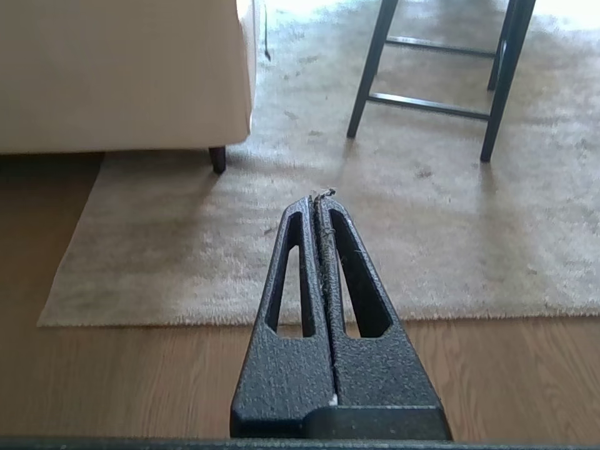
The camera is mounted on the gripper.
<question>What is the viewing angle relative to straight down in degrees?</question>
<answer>39 degrees</answer>
